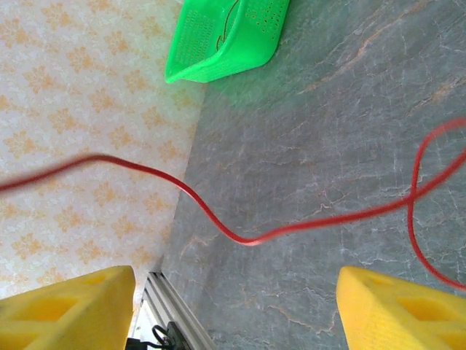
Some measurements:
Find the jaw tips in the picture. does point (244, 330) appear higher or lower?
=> Lower
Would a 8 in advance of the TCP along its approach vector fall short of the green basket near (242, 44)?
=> Yes
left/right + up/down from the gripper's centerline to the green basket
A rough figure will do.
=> 0 in to the right / 2 in up
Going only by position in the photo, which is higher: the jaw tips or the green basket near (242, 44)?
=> The green basket near (242, 44)
